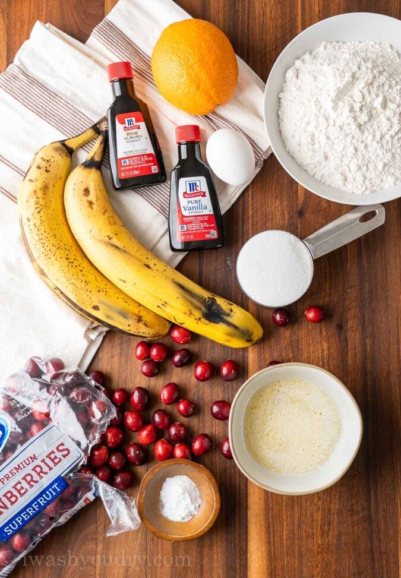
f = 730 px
width across the banana located at (66, 248) (cm)	4.7
the metal measuring cup len (cm)	15.8
the white ceramic bowl located at (338, 453) width across (cm)	12.3
breadth of the orange (cm)	7.8
the white ceramic bowl located at (338, 453) depth from viewpoint (cm)	68.2
viewer distance to the banana located at (66, 248) (cm)	69.7
the metal measuring cup depth (from camera) (cm)	70.4
